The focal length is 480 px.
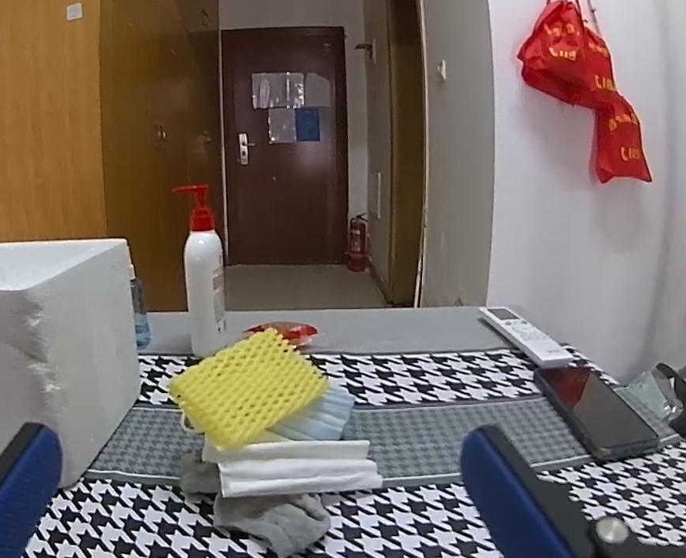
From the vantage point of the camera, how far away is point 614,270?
5.030 feet

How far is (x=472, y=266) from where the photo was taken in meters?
1.641

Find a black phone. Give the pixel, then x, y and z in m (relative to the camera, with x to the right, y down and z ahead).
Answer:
[598, 411], at (0.249, 0.121, 0.402)

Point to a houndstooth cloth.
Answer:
(339, 556)

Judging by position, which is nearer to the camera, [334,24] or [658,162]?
[658,162]

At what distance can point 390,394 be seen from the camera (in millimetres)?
467

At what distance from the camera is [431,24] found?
74.79 inches

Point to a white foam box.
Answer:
[12,356]

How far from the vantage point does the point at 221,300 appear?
54.2 cm

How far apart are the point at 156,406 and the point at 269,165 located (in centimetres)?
363.3

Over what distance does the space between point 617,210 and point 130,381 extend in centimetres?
161.6

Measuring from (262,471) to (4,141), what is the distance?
1.660 meters

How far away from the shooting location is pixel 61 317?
288 mm

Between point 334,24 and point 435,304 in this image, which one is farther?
point 334,24

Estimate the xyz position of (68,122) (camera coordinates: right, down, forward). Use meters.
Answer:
(-0.892, -0.533, 1.356)

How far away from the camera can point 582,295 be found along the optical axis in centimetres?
154.4

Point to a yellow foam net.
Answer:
(248, 387)

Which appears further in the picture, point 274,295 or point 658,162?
point 274,295

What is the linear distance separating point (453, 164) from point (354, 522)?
1.686 meters

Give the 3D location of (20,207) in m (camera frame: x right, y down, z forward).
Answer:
(-1.120, -0.265, 1.408)

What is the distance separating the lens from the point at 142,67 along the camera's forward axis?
1.746 metres

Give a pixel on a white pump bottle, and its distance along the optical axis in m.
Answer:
(205,281), 0.514 m

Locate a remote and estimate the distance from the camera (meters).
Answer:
(527, 336), 0.565 meters
